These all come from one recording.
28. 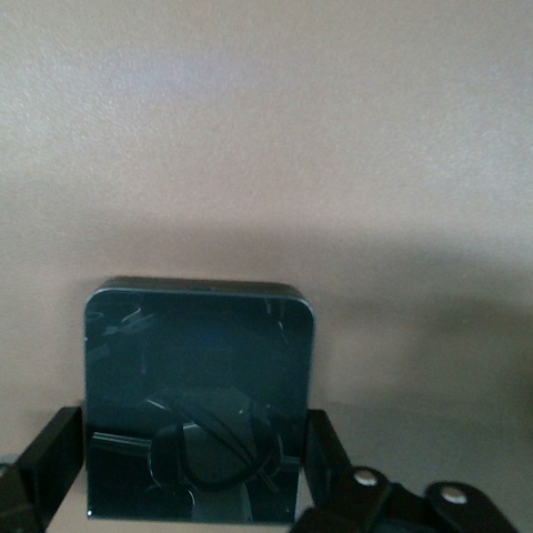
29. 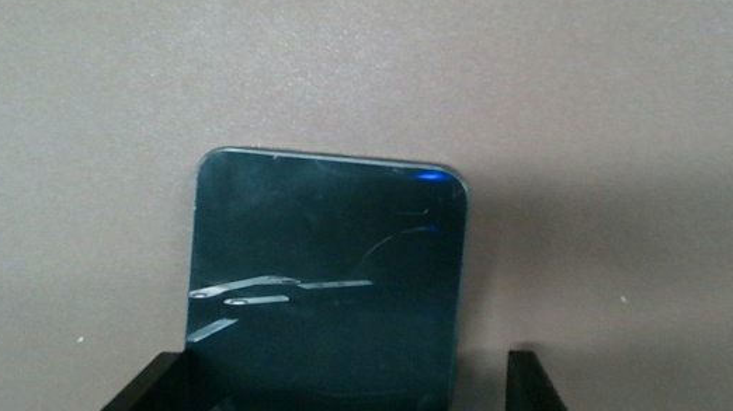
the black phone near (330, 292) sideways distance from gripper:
Left by 5 mm
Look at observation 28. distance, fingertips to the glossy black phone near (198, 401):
33 mm
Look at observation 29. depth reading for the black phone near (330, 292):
144 mm
